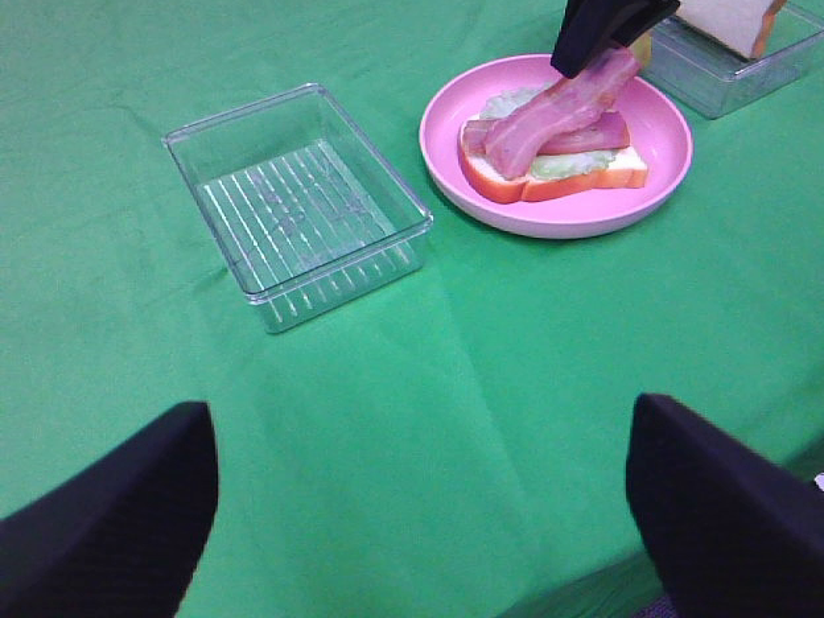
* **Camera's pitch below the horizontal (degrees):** 53 degrees
